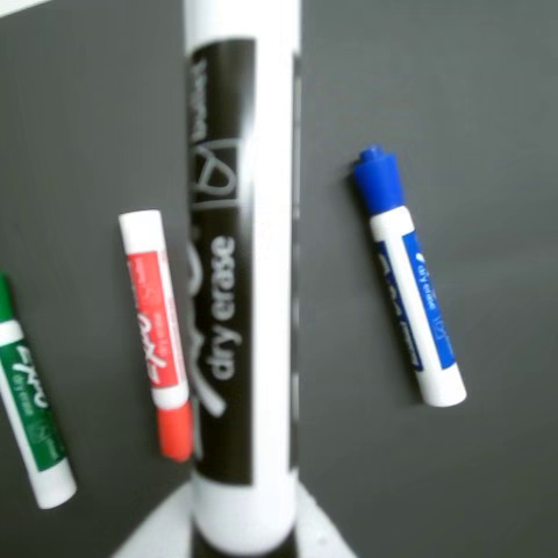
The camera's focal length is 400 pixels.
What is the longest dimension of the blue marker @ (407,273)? 121 millimeters
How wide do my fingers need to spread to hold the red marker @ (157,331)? 17 millimeters
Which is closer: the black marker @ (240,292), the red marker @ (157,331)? the black marker
